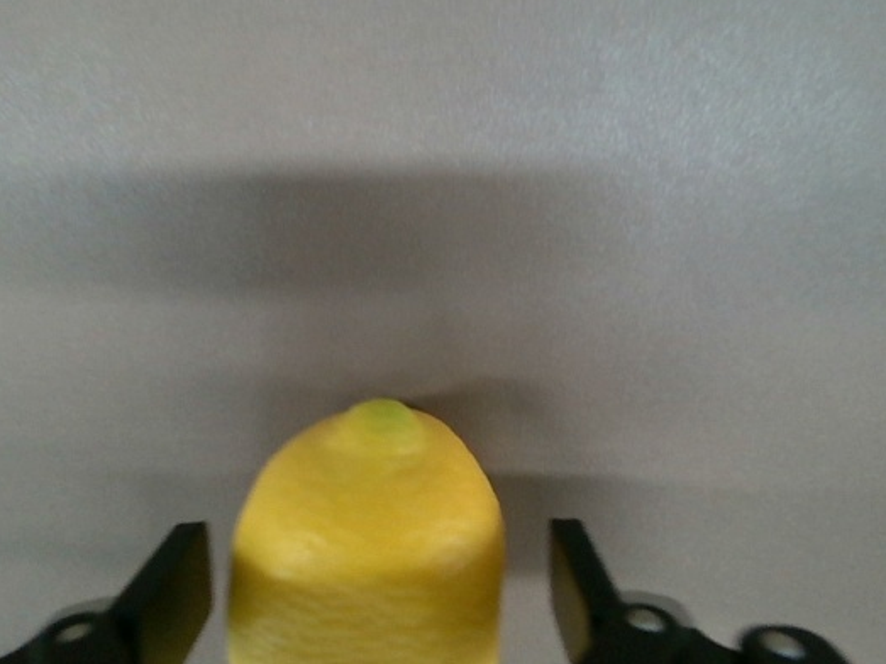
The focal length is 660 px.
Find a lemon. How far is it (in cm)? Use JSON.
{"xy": [368, 553], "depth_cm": 12.4}
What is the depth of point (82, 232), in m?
0.168
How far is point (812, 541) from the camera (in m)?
0.161
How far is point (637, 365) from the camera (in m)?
0.158
